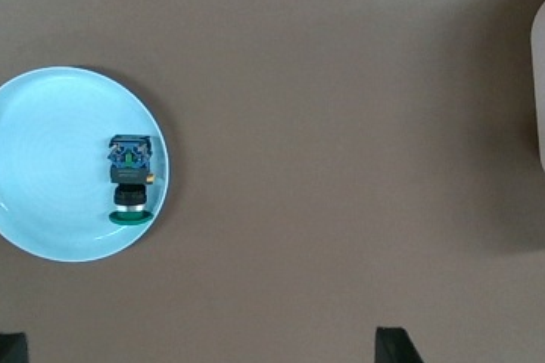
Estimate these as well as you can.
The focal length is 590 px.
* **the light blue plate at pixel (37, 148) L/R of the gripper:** Left.
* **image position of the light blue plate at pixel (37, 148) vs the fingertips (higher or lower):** Higher.
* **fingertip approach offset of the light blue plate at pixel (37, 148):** 15.1 inches.
